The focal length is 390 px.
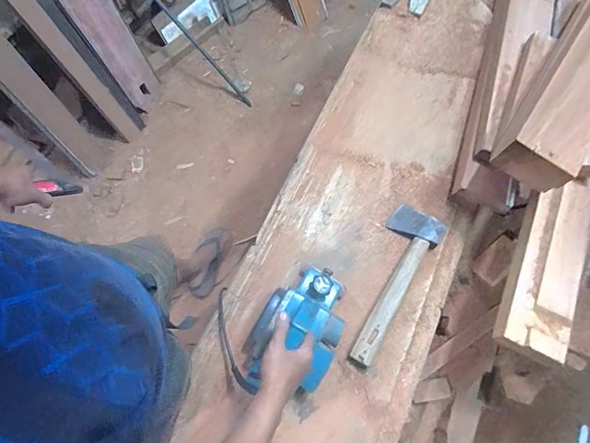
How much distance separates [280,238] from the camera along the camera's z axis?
2.785 ft

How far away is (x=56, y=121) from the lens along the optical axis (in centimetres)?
154.6

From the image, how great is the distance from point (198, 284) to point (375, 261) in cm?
76.6

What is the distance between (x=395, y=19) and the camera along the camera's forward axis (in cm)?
111.4

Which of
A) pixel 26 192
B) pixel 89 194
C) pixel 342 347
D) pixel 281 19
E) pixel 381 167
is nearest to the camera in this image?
pixel 26 192

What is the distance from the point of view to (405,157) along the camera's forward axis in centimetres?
94.8

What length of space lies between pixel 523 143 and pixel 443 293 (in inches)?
13.01

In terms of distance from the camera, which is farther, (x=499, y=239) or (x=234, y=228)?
(x=234, y=228)

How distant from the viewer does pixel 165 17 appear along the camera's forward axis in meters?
1.665

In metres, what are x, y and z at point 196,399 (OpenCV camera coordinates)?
(-0.185, 0.334, 0.721)

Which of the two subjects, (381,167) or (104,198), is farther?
(104,198)

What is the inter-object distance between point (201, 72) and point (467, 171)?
131.7cm

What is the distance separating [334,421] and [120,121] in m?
1.353

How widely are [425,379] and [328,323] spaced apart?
16.39 inches

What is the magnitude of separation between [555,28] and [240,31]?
4.133 feet

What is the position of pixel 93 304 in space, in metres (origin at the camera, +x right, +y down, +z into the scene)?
(-0.183, 0.075, 0.342)

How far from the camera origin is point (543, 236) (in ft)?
2.728

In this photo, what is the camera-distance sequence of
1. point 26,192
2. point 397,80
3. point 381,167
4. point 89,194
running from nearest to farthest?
point 26,192 → point 381,167 → point 397,80 → point 89,194

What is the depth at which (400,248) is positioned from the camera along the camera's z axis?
0.855 meters

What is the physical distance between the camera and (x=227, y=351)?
75.6cm

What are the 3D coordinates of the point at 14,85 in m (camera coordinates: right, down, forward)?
(-1.072, -0.519, 1.414)

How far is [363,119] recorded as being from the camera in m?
0.987
